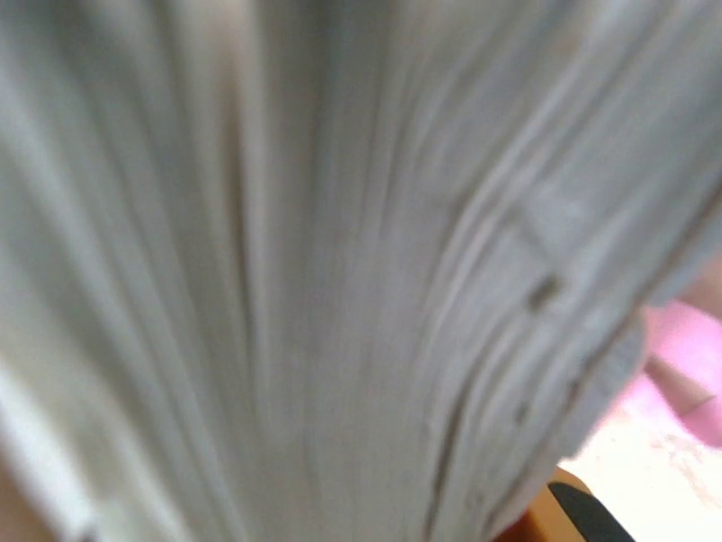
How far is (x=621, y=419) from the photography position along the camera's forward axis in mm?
225

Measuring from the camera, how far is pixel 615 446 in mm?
227

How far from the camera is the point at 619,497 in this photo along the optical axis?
225 mm

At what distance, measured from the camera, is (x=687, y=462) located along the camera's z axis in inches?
7.84

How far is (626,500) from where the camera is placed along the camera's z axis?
22.2 centimetres

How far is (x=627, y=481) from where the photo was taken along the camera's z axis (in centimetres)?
22.2

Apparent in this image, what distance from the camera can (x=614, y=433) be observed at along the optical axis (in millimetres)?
228
